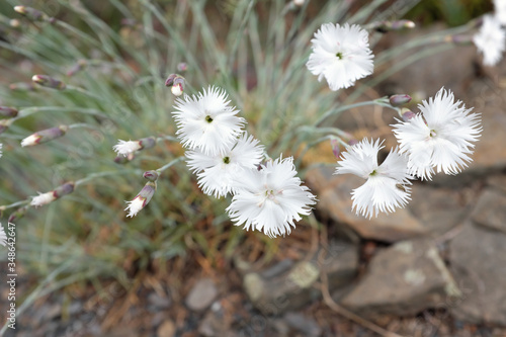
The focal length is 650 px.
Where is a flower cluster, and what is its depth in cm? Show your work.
Position in the image: (239, 165)
Opposite edges: (179, 98), (292, 226)
Apparent span = sqrt((292 - 179)^2 + (226 - 98)^2) = 171 px
Physical span: about 6.3 cm
Depth = focal length * physical span / apparent span = 650 * 6.3 / 171 = 23.9 cm
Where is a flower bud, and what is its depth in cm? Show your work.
Position in the image: (45, 136)
Opposite edges: (21, 144), (68, 128)
Apparent span = sqrt((68 - 21)^2 + (144 - 128)^2) = 50 px
Physical span: about 2.0 cm
Depth = focal length * physical span / apparent span = 650 * 2.0 / 50 = 26.0 cm
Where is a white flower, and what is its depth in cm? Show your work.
Position in the image: (438, 136)
Opposite edges: (410, 172), (465, 106)
Apparent span = sqrt((465 - 410)^2 + (172 - 106)^2) = 86 px
Physical span: about 3.1 cm
Depth = focal length * physical span / apparent span = 650 * 3.1 / 86 = 23.4 cm
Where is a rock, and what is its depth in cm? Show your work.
Position in the image: (359, 224)
Opposite edges: (306, 179), (418, 236)
Apparent span = sqrt((418 - 306)^2 + (236 - 179)^2) = 126 px
Physical span: about 6.7 cm
Depth = focal length * physical span / apparent span = 650 * 6.7 / 126 = 34.6 cm
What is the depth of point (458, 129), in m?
0.231
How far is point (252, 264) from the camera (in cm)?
35.5
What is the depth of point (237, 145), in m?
0.235
